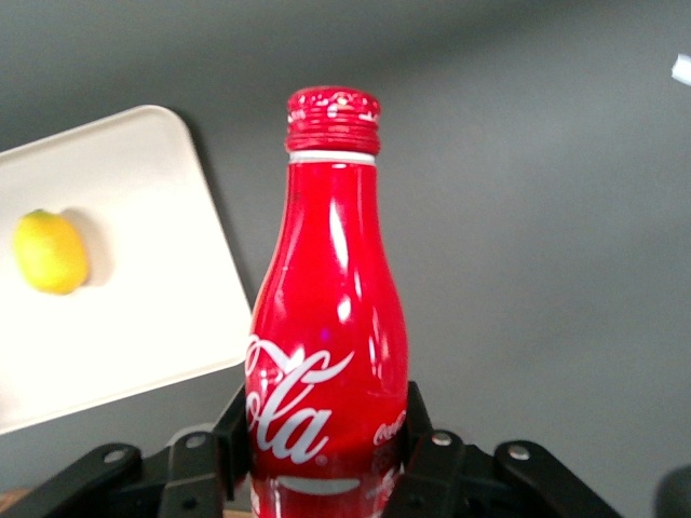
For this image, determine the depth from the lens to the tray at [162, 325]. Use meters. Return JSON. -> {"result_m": 0.423}
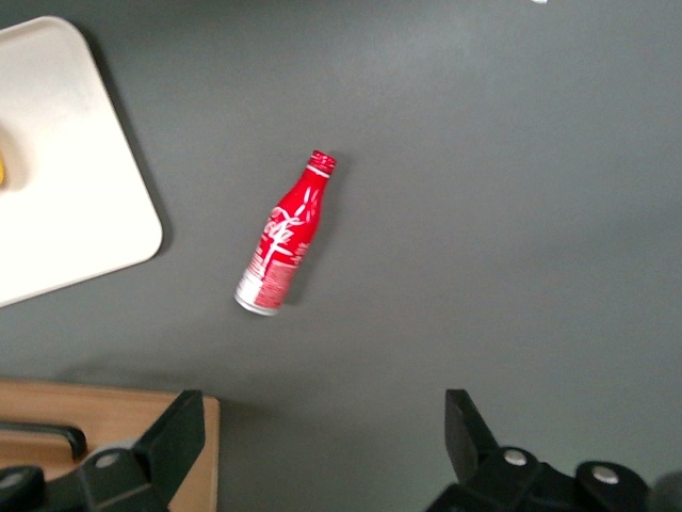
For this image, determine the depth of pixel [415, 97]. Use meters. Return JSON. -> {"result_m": 0.447}
